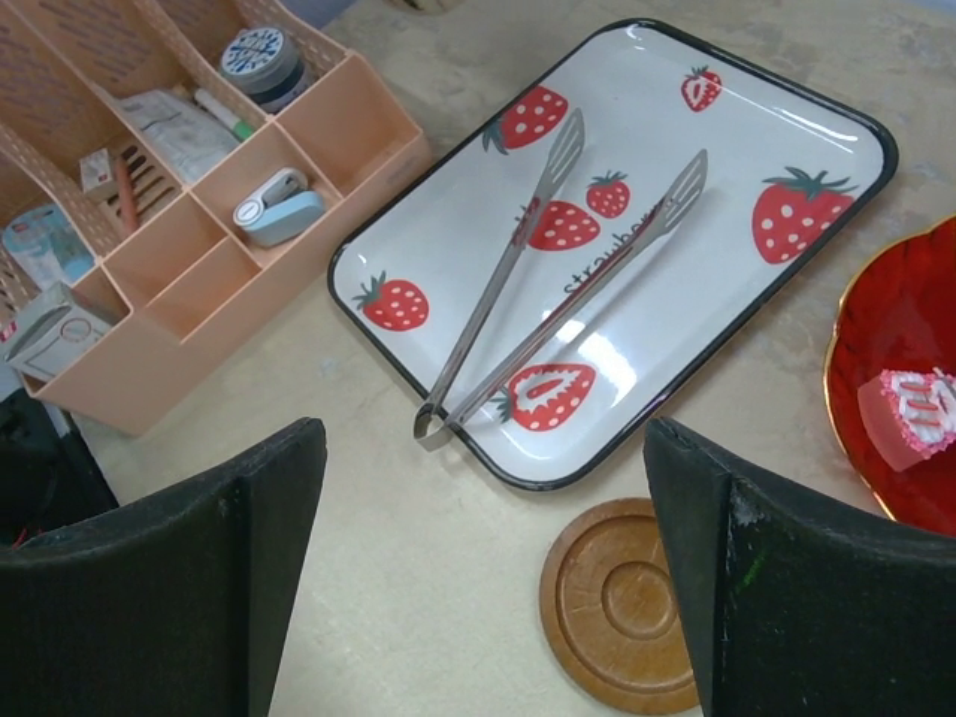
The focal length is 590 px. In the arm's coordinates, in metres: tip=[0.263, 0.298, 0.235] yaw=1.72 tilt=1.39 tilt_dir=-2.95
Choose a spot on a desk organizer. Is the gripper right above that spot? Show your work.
Desk organizer: pixel (187, 283)
Going straight down, the gripper lands at: (574, 564)
Offset right in the image ~ -0.265 m
Offset up in the image ~ 0.201 m
Image right, in the arm's axes = (cos(yaw), sin(yaw)) = (cos(1.72), sin(1.72)) = (-0.149, 0.989)
Image up, in the arm's axes = (-sin(yaw), cos(yaw)) = (-0.989, -0.149)
Move = offset right * image right + offset up * image up = -0.265 * (-0.149, 0.989) + 0.201 * (-0.989, -0.149) = (-0.159, -0.292) m
New position = tip + move = (0.263, 0.298) + (-0.159, -0.292) = (0.104, 0.006) m
Length of the move = sqrt((-0.159)**2 + (-0.292)**2) = 0.332 m
Lined up (within 0.02 m)? 0.332 >= 0.02, so no
